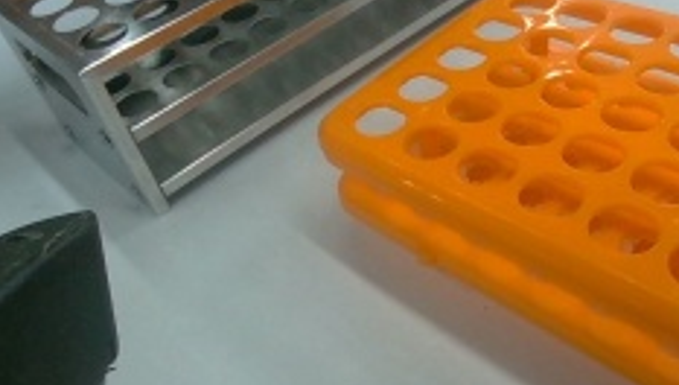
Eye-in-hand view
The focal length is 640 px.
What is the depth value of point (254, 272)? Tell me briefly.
243 mm.
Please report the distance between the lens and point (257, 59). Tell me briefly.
Looks like 277 mm.
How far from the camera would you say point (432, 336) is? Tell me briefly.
Close to 207 mm.
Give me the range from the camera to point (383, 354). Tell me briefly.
Around 205 mm.
